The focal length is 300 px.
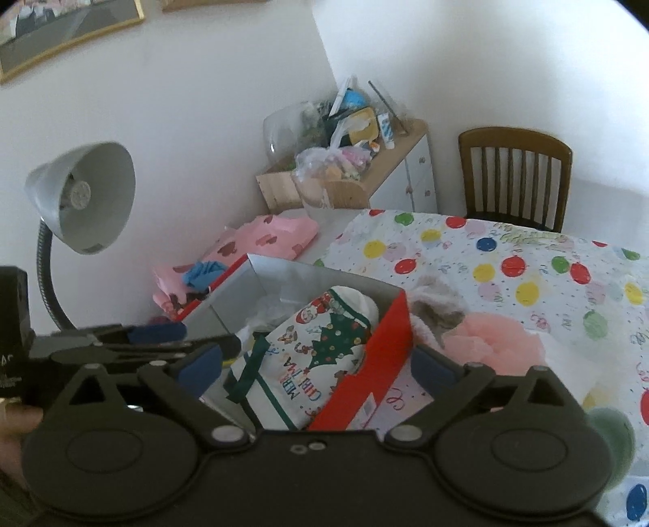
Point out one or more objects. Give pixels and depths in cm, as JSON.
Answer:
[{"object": "cluttered cabinet", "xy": [349, 170], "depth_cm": 73.5}, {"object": "desk lamp", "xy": [81, 199], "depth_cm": 27.1}, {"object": "balloon-print tablecloth", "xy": [527, 260], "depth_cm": 40.9}, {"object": "pink tulle puff", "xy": [499, 341], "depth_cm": 24.2}, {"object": "wooden chair", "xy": [515, 170], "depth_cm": 89.5}, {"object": "cloth", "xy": [321, 349], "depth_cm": 30.8}]

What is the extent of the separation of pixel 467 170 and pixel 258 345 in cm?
103.6

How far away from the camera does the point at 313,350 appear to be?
31.1 cm

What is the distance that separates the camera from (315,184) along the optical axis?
65.3 centimetres

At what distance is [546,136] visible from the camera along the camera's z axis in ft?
2.324

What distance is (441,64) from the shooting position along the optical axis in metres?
0.812

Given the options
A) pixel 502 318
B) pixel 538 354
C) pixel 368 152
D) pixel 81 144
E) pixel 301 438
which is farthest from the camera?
pixel 368 152

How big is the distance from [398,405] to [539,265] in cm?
31.8

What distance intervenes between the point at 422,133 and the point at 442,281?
0.786 m

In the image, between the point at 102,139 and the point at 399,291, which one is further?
the point at 102,139

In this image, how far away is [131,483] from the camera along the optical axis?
3.8 cm

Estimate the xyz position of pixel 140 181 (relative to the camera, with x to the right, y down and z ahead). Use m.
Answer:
(-0.402, -0.213, 0.572)

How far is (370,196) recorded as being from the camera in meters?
0.696

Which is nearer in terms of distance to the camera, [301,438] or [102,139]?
[301,438]

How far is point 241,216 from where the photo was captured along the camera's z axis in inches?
32.62

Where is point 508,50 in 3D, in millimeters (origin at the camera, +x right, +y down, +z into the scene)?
(628, -751, 637)

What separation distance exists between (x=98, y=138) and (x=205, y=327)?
47.7cm

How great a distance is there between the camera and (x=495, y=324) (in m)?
0.262
